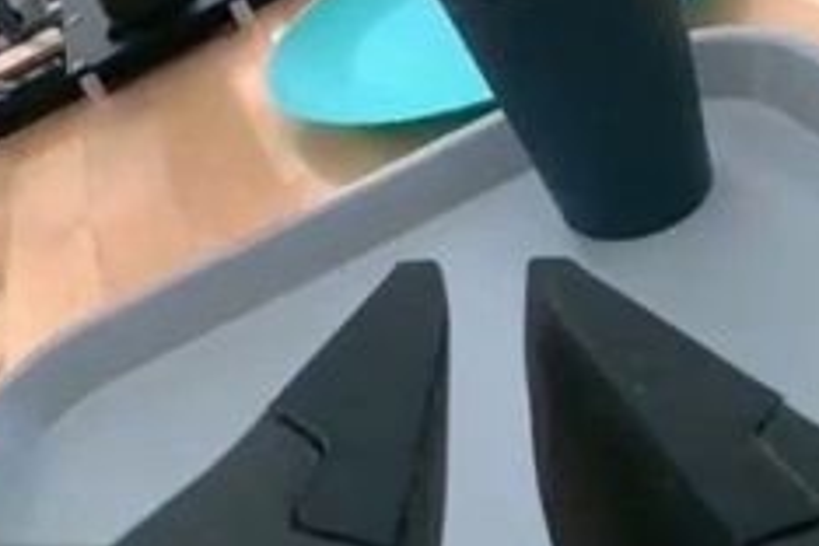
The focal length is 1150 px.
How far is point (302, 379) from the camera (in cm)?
7.8
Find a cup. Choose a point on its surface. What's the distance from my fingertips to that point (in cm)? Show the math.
Where the fingertips would meet: pixel (500, 305), depth ≈ 10.9 cm
Cup: pixel (579, 50), depth ≈ 34.7 cm
Forward = object depth − fingertip depth = 34.7 − 10.9 = 23.8 cm
Right of the fingertips ≈ 4.7 cm
Down from the fingertips ≈ -3.7 cm
Distance = √(forward² + right² + down²) = √(23.8² + 4.7² + (-3.7)²) = 24.5 cm
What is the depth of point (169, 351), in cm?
43.8
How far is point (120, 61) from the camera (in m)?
0.724
